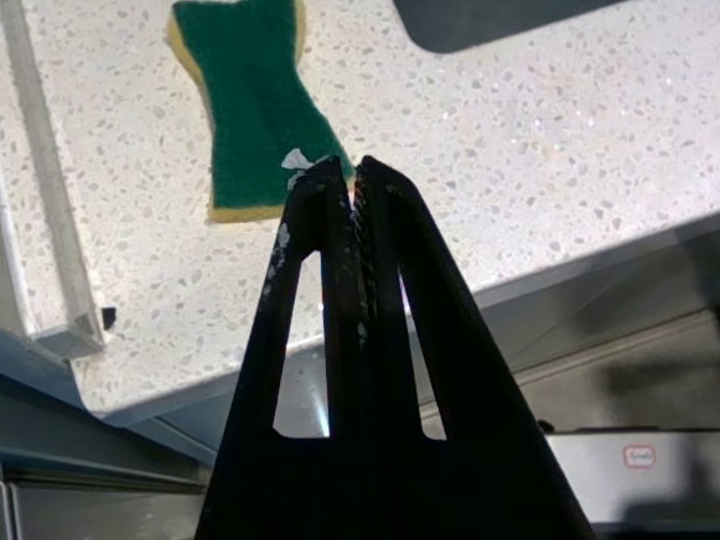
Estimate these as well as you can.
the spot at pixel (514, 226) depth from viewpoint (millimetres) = 312
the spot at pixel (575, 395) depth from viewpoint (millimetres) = 1184
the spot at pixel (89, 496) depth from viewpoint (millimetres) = 462
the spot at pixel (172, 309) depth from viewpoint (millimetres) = 302
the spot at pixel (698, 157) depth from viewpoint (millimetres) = 329
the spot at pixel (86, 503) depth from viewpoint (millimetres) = 447
